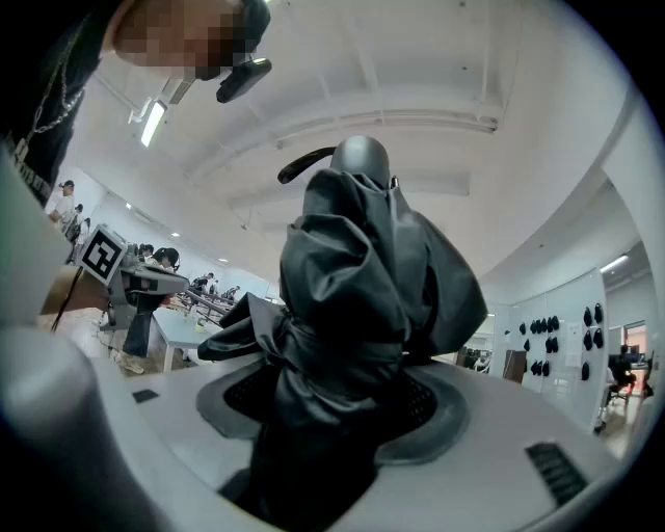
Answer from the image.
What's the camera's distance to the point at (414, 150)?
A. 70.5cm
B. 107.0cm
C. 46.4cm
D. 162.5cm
D. 162.5cm
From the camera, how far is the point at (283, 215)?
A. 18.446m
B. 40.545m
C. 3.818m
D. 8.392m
C. 3.818m
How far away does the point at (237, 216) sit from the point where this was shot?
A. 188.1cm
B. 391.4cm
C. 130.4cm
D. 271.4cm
B. 391.4cm
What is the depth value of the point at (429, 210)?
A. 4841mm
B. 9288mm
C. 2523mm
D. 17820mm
C. 2523mm
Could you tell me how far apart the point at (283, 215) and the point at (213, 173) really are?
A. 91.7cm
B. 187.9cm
B. 187.9cm
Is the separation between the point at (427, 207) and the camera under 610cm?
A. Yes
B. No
A. Yes
